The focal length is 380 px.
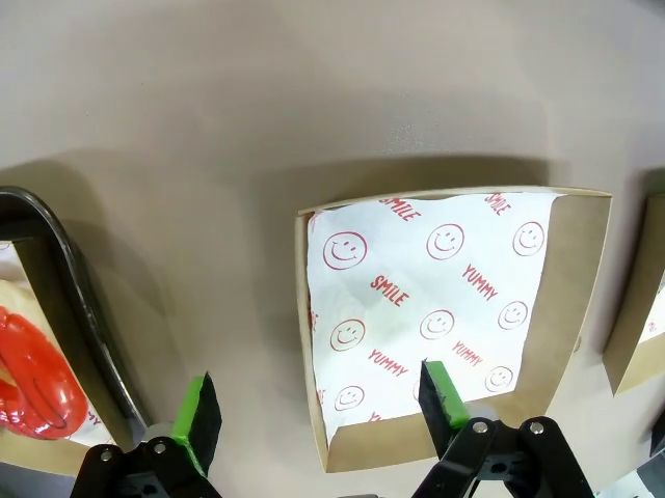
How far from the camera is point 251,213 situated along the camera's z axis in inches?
5.71

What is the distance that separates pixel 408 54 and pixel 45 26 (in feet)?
0.490

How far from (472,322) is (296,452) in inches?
5.18

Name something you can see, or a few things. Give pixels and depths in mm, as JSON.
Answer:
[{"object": "bare tabletop", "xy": [207, 157], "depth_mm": 133}]

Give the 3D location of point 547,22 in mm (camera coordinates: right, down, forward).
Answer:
(94, -101, 122)

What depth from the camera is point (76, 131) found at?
0.121 m

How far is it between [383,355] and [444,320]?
0.035m

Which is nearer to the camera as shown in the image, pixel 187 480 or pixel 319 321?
pixel 187 480

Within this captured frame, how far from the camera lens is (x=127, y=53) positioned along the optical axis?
11.2cm

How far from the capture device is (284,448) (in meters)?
0.207

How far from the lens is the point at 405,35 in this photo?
123mm

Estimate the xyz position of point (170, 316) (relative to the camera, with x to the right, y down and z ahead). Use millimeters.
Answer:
(-74, 29, 160)

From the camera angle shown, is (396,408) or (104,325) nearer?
(104,325)

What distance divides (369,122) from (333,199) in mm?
33

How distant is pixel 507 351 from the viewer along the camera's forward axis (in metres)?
0.193

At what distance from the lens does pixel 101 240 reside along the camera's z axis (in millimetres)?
141

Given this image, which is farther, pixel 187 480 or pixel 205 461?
pixel 205 461

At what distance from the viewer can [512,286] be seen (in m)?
0.174
